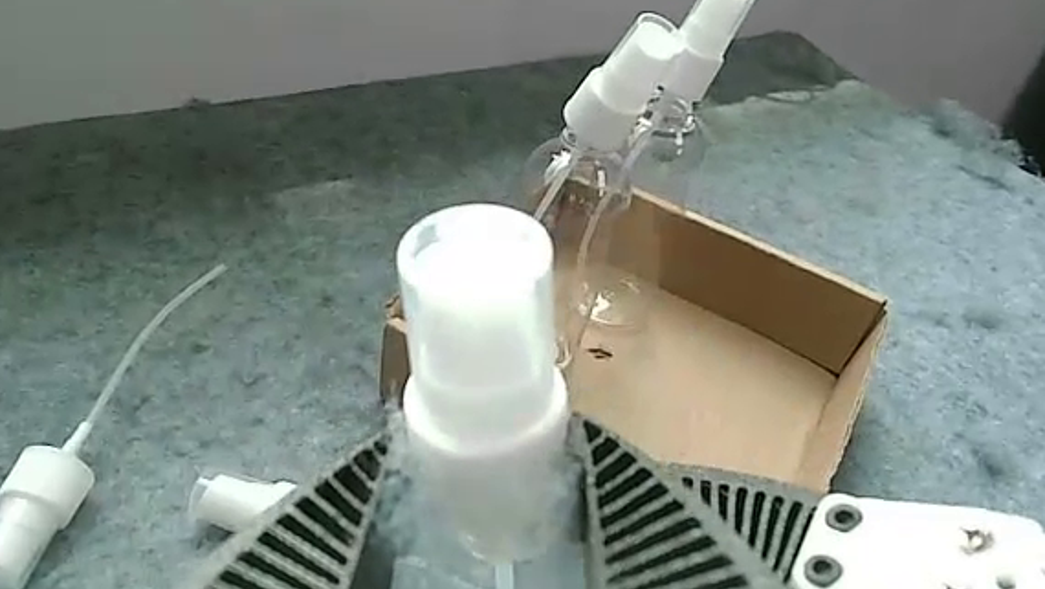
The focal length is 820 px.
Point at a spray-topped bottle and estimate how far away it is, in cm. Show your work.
Position in the image: (578, 173)
Edge pixels: (527, 163), (628, 198)
Apparent size = √((628 - 527)² + (198 - 163)²) = 107 px
Physical size ≈ 3.8 cm
Distance = focal length · physical size / apparent size = 820 · 3.8 / 107 = 29.1 cm
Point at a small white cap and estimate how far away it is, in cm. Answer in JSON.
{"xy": [48, 483], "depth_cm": 24.5}
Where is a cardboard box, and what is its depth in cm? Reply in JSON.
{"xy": [741, 375], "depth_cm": 36.0}
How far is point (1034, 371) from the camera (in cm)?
39.2
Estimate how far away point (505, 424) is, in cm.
10.3
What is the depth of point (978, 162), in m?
0.578
